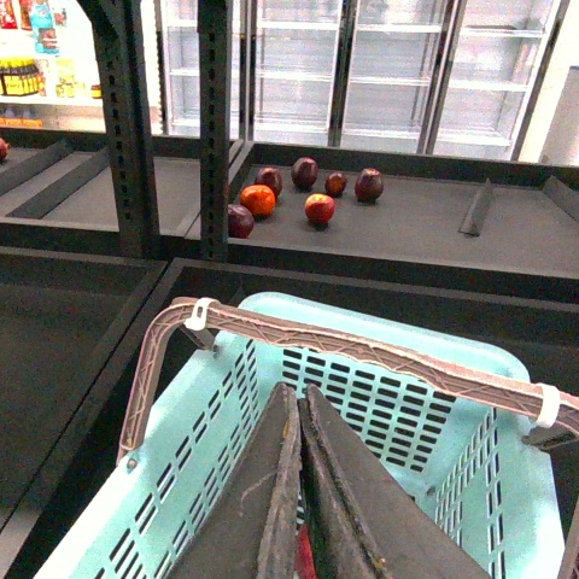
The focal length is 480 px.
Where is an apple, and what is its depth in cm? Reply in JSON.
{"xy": [319, 205], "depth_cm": 120.4}
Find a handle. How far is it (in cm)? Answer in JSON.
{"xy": [536, 401], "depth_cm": 25.8}
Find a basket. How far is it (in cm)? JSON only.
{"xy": [456, 452], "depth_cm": 51.1}
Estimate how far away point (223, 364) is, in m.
0.46
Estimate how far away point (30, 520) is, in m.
0.45
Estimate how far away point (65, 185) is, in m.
1.34
